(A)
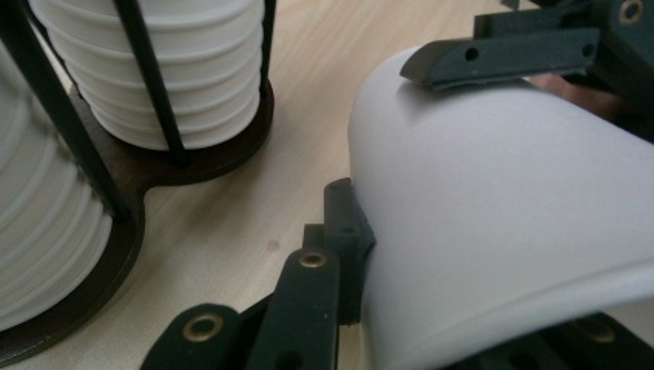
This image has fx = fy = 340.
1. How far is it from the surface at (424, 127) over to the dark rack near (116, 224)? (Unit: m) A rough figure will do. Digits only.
0.14
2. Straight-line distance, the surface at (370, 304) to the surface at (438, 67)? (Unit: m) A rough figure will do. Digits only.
0.06
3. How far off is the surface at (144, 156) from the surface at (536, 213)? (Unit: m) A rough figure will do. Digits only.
0.17
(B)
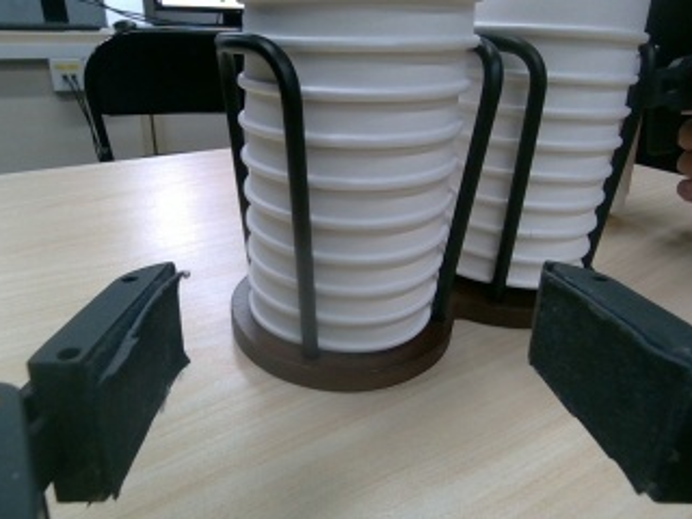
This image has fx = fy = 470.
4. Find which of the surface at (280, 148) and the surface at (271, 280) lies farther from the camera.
surface at (271, 280)
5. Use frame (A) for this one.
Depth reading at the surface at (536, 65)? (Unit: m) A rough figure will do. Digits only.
0.09
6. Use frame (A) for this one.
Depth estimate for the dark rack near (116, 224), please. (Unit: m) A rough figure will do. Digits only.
0.15
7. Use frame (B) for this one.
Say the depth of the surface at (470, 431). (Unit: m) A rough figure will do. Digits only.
0.18
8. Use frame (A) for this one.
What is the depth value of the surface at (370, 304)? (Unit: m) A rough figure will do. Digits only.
0.08
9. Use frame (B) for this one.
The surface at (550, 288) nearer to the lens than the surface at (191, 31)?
Yes
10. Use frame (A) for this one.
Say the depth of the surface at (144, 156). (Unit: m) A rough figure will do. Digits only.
0.16
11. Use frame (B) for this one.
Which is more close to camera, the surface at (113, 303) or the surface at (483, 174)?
surface at (113, 303)
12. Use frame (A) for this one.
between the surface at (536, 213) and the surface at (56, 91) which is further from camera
surface at (56, 91)
